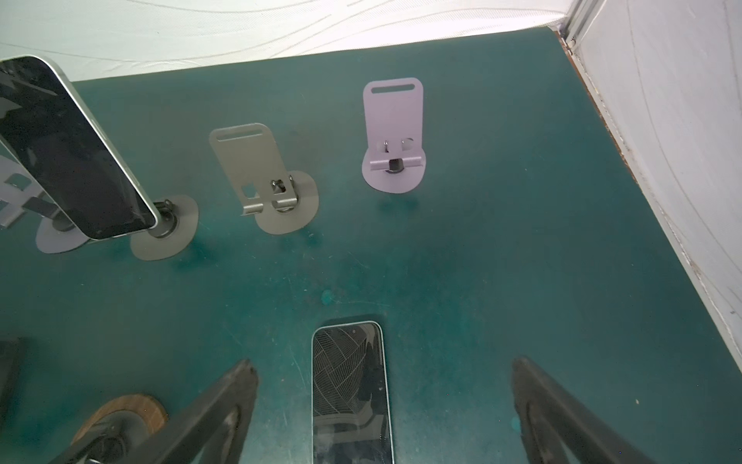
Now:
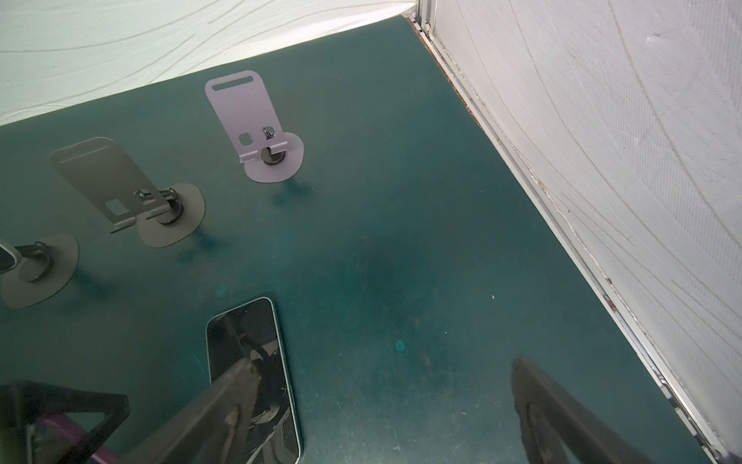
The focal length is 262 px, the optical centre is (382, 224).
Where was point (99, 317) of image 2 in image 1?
[212, 291]
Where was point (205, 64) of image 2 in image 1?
[329, 46]
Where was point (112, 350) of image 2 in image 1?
[220, 329]
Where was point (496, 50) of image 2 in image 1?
[675, 94]
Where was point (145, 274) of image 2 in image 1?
[255, 258]
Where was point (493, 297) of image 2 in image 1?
[635, 399]
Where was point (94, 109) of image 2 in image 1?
[224, 74]
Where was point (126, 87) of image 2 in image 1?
[253, 57]
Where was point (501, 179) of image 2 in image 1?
[658, 254]
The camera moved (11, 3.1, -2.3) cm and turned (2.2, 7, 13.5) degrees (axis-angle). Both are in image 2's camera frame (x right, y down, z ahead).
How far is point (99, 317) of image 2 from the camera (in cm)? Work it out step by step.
Same point in image 1: (212, 291)
Lens distortion: small
Without the rotation = (212, 291) rotated by (-2.2, -7, -13.5) degrees = (184, 354)
Parallax in x = 184 - 99 = 85 px
Pixels from centre = 184 - 382 = -198 px
Depth = (focal length * move right - pixels from centre * move ahead) / parallax = (262 * 11 - (-198) * (-2.3)) / 85 = (2882 - 455.4) / 85 = 2426.6 / 85 = 28.5 cm
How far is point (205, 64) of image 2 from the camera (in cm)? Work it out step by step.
Same point in image 1: (329, 46)
Lens distortion: small, but non-square pixels can throw off triangulation
Depth: about 46.2 cm
